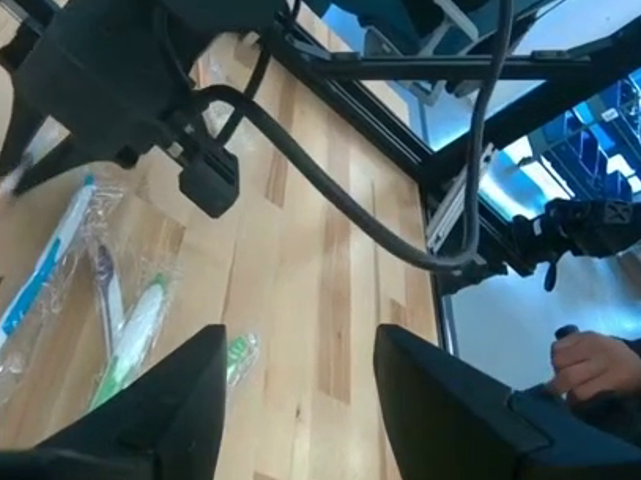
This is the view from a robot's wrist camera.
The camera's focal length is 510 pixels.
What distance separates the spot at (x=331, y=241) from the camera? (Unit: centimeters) It's roughly 49.7 centimeters from the lens.
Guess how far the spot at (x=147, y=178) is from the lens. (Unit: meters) Estimated at 0.354 meters.
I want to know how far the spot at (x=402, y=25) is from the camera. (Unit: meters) I'd estimate 2.170 meters.
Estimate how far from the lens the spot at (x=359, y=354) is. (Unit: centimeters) 44.7 centimeters, roughly.
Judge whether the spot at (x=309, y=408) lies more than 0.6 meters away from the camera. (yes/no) no
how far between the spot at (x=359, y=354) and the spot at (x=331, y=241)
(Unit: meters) roughly 0.113 meters
